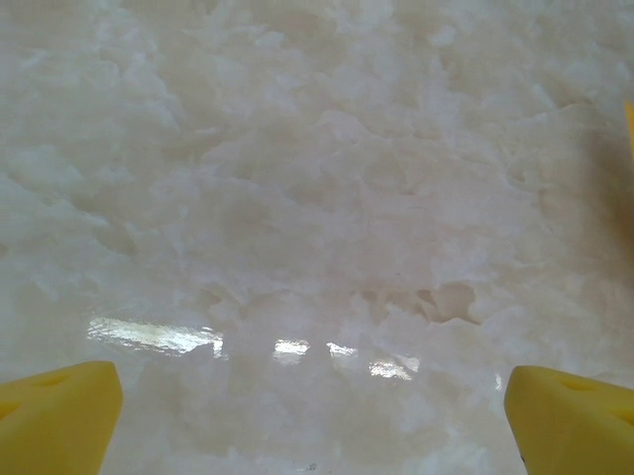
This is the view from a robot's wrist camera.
Looking through the camera, pixel 93,409 is about 84 millimeters away.
The depth of pixel 64,122 is 240 millimeters.
Pixel 34,40 appears at a camera distance of 249 millimeters.
The distance between the lens and pixel 430,176 is 268 millimeters.
Taking depth into account, pixel 93,409 and pixel 622,156 are 373 millimeters apart.
